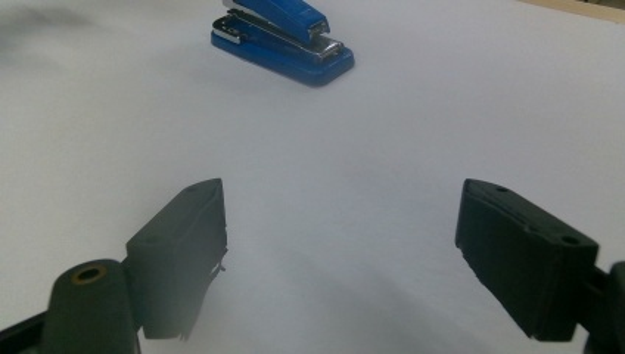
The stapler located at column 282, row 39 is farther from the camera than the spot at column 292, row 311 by 118 millimeters.
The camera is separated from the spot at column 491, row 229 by 81 millimeters.
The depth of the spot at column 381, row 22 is 304 millimeters.
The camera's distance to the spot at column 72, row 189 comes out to 180 millimeters.
